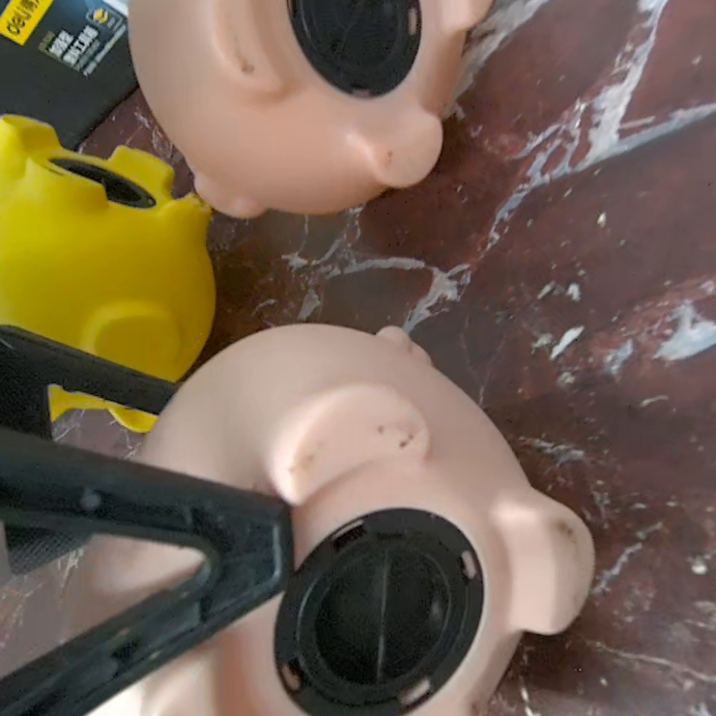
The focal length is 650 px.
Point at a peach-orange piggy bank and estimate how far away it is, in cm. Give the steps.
Position in the image: (312, 28)
Edges: (129, 27), (470, 27)
Apparent size = 470 - 129 = 341 px
Physical size ≈ 10.2 cm
Distance = focal length * physical size / apparent size = 650 * 10.2 / 341 = 19.4 cm
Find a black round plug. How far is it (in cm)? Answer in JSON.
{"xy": [378, 617], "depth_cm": 13.0}
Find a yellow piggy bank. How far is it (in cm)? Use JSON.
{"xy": [91, 271], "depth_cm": 25.6}
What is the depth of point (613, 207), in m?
0.193
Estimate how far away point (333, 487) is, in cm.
11.8
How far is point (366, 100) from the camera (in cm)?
19.5
